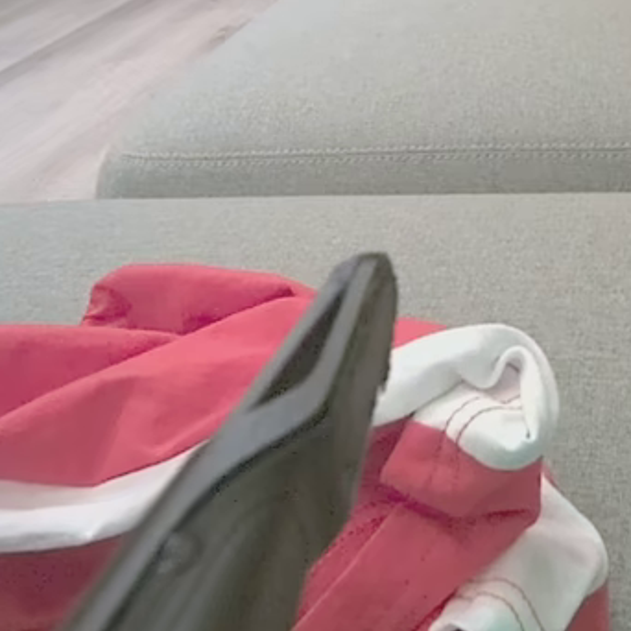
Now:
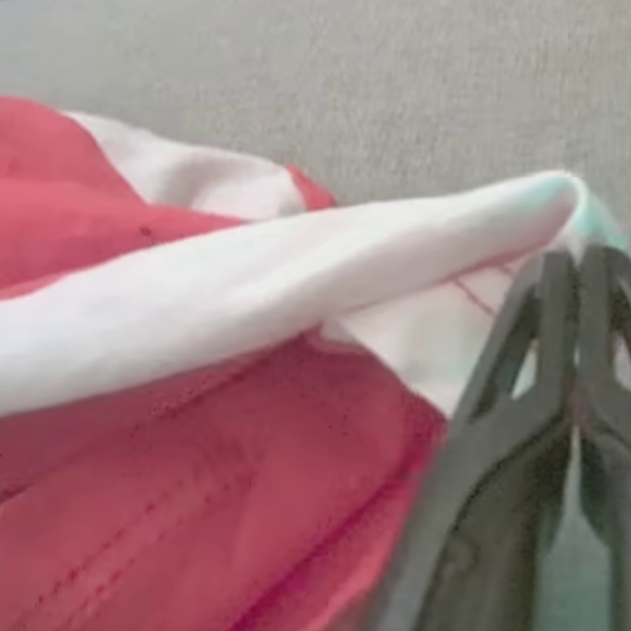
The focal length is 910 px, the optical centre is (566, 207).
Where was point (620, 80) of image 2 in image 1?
out of view
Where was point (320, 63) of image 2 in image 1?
[476, 305]
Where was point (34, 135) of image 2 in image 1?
hidden
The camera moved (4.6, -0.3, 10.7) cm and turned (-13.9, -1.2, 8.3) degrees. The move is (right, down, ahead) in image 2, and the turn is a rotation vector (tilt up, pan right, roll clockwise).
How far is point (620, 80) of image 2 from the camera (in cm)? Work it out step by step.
Match in image 1: out of view, so can't triangulate
Depth ~ 24.7 cm
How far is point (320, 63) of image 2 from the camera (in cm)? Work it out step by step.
Match in image 1: (476, 305)
Lens distortion: small
Without the rotation = (476, 305) rotated by (13.9, 1.2, -8.3) degrees = (494, 95)
Parallax in x = 494 - 320 = 174 px
Pixels from centre = 494 - 566 = -72 px
Depth = (focal length * move right - pixels from centre * move ahead) / parallax = (910 * 4.6 - (-72) * 10.7) / 174 = (4186 - (-770.4)) / 174 = 4956.4 / 174 = 28.5 cm
